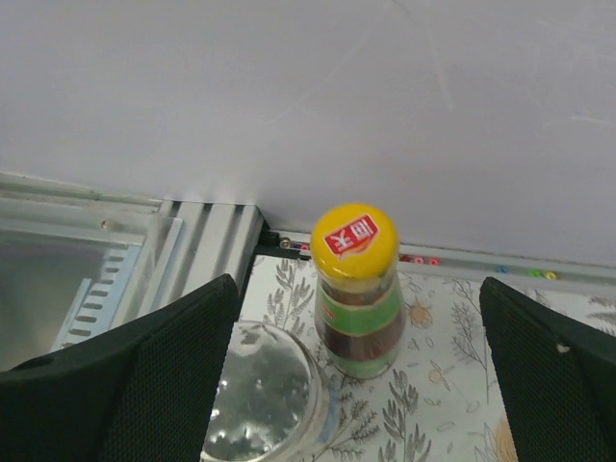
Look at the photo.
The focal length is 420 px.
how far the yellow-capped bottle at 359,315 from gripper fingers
approx 3.2 centimeters
